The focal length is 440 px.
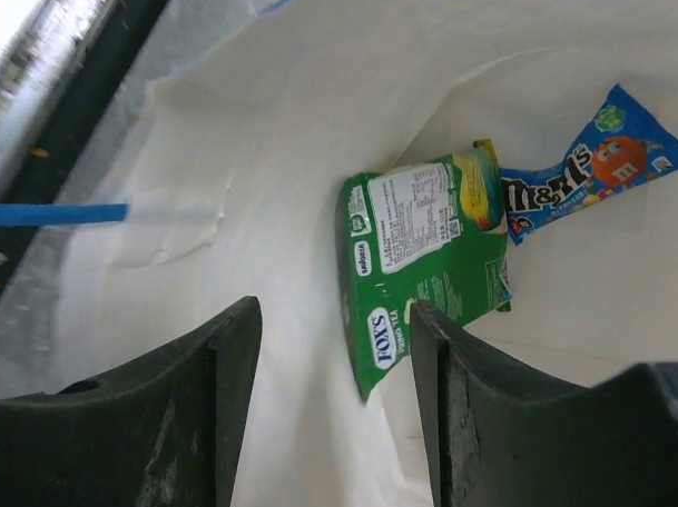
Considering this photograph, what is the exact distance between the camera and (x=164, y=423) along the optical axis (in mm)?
73

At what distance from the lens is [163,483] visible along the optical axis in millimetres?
73

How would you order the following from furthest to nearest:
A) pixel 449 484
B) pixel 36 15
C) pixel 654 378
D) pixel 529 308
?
pixel 529 308, pixel 36 15, pixel 449 484, pixel 654 378

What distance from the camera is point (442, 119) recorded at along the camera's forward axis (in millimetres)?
332

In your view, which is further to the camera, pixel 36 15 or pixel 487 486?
pixel 36 15

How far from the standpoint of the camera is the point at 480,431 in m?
0.071

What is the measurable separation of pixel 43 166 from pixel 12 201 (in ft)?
0.068

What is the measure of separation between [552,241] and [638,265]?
0.203ft

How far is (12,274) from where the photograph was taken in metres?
0.200

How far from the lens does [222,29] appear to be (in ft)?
0.773

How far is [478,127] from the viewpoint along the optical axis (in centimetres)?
35.0

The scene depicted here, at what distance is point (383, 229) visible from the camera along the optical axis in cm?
25.9

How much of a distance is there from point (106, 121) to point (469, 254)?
9.11 inches

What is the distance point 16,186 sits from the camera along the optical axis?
0.200m

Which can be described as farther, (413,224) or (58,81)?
(413,224)

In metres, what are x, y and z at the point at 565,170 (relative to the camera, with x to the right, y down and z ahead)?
(0.156, -0.057, 0.295)

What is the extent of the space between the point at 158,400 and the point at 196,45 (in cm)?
21.2

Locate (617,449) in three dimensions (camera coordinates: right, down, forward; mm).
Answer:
(26, 19, 40)

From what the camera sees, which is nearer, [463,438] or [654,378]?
[654,378]

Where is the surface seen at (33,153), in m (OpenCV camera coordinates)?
(-0.139, -0.045, 0.202)

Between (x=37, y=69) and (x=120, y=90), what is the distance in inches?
1.30

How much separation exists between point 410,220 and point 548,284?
160 millimetres

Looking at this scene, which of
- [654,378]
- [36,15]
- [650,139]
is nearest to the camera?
[654,378]
